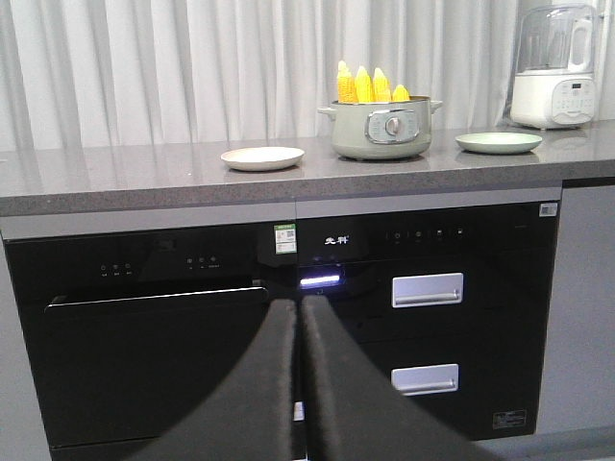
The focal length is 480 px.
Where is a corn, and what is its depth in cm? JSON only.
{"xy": [347, 95], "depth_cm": 112.8}
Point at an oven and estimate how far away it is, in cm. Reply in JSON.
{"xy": [440, 290], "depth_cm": 108.5}
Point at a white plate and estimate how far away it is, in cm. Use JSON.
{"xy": [487, 146], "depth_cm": 110.5}
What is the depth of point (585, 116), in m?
1.432
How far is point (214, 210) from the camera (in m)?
0.979
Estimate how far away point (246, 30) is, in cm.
146.8
